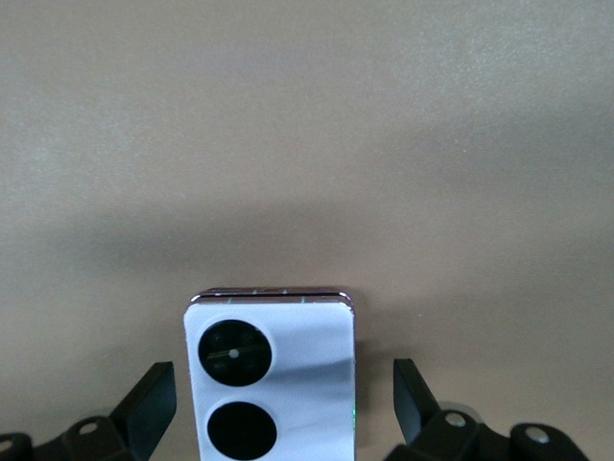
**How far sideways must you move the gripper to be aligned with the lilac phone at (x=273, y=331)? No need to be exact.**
left: 4 millimeters

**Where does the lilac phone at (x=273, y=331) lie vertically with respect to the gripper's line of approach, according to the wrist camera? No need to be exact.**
up: 20 millimeters

